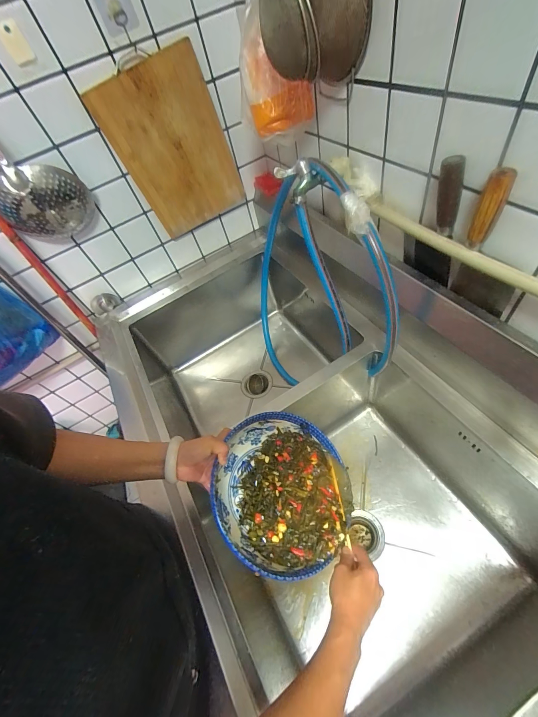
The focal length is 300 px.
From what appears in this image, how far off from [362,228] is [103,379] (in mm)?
1066

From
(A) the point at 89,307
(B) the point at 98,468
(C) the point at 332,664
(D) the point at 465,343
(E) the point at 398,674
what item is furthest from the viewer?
(A) the point at 89,307

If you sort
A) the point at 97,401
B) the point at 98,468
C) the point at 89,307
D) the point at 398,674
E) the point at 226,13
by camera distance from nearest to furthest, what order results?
1. the point at 98,468
2. the point at 398,674
3. the point at 226,13
4. the point at 89,307
5. the point at 97,401

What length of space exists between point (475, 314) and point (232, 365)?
31.00 inches

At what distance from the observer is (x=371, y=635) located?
1.964ft

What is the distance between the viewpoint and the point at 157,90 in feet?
2.134

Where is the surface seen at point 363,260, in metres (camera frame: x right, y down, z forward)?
(0.210, -0.217, 0.666)

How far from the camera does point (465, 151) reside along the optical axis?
40.0 cm

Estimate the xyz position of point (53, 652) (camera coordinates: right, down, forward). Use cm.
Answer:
(-12.7, 17.3, 17.7)

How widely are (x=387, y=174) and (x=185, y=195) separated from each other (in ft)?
1.800

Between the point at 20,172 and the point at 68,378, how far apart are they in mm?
663

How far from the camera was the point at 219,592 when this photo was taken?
19.07 inches

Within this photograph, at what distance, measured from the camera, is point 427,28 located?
0.428 m

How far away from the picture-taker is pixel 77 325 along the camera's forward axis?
937mm

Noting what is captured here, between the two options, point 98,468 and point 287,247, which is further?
point 287,247

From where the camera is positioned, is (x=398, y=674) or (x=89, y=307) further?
(x=89, y=307)

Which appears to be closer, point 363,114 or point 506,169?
point 506,169

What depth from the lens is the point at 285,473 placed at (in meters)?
0.546

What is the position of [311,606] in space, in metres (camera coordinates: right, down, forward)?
(0.093, 0.548, 0.664)

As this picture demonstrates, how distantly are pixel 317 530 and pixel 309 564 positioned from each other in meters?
0.048

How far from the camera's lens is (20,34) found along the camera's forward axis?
0.537 meters

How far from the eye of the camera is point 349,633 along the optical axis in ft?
1.177

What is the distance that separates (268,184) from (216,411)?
72.3cm
